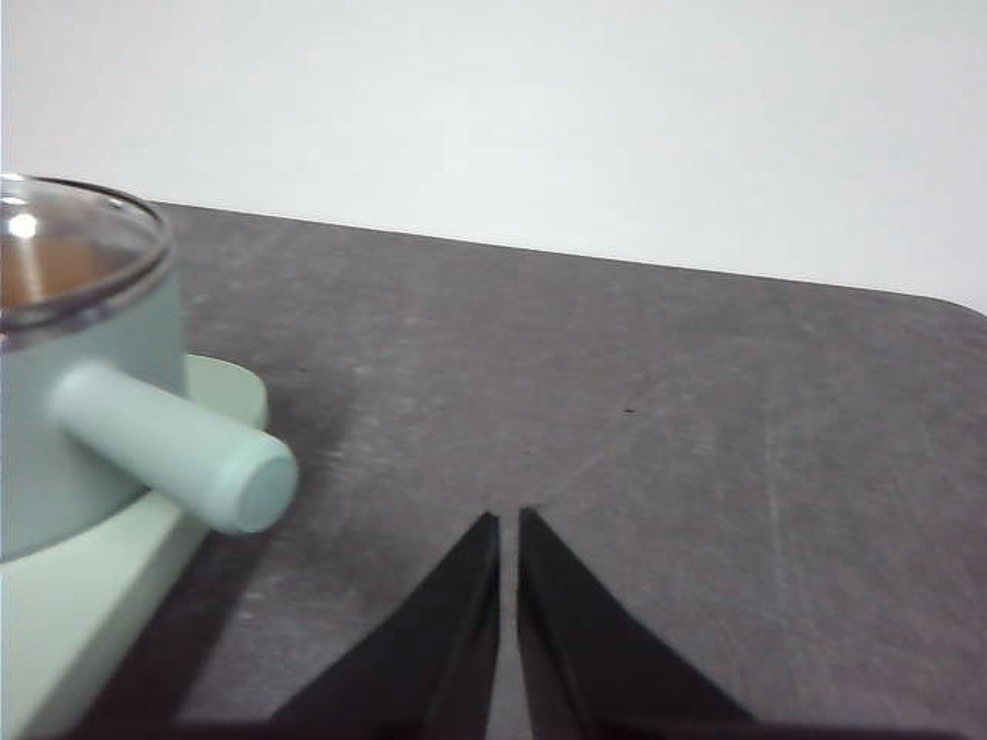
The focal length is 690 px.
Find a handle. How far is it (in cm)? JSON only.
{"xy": [227, 470], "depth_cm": 20.1}
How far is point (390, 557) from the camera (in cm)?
34.0
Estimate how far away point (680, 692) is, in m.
0.07
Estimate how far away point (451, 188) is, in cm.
71.4
